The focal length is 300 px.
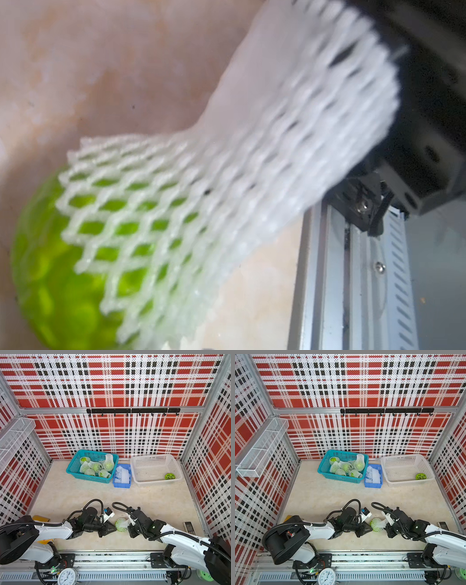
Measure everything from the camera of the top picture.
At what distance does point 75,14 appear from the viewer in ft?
0.649

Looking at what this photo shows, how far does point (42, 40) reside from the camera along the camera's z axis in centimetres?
17.0

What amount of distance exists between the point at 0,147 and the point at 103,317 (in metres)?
0.104

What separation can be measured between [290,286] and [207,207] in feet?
0.491

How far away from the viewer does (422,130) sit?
11.8 centimetres

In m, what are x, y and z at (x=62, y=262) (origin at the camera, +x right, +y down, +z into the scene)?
(-0.050, 0.024, 0.079)

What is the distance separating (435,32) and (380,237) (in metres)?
0.246

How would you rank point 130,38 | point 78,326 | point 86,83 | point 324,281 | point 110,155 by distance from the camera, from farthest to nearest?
point 324,281
point 130,38
point 86,83
point 110,155
point 78,326

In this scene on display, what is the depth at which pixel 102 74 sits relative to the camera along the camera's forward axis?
7.49 inches

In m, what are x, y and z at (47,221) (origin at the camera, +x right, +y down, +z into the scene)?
(-0.058, 0.013, 0.084)

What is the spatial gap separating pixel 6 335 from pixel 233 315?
0.392 feet

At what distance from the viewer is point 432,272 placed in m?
0.355

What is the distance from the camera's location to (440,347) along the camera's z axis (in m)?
0.300

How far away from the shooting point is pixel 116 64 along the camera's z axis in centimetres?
20.2

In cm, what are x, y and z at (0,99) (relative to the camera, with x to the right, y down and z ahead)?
(-12.1, -3.8, 13.8)

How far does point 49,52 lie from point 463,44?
0.626 feet

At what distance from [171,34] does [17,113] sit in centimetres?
15.2

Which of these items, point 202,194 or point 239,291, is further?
point 239,291

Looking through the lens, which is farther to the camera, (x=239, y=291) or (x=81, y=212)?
(x=239, y=291)

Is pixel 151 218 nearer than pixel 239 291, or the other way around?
pixel 151 218

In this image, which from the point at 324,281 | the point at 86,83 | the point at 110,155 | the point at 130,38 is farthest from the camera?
the point at 324,281

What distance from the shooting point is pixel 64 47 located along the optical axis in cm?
17.9

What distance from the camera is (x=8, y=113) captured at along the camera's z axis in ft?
0.452
